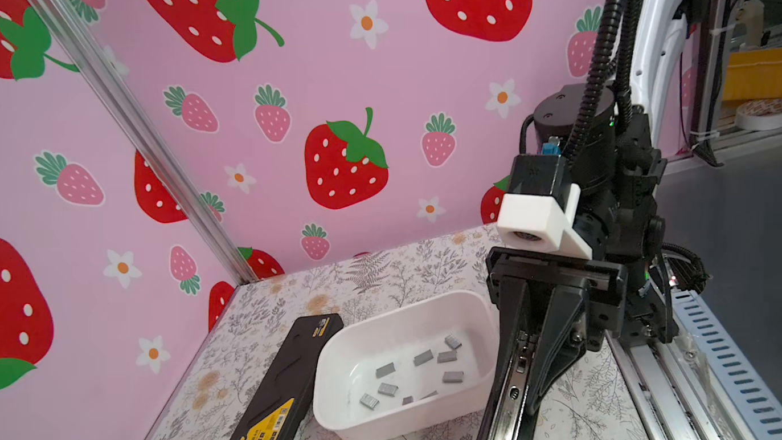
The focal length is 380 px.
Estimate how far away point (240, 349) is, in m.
0.712
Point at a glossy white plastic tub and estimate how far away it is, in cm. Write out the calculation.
Position in the image: (387, 338)
Opposite edges: (389, 312), (426, 427)
Apparent size = √((426 − 389)² + (427 − 312)²) = 121 px
Physical size ≈ 16.7 cm
Distance from the camera = focal length × physical size ÷ apparent size = 380 × 16.7 ÷ 121 = 52.4 cm
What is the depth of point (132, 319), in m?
0.660
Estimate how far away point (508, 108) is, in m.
0.704
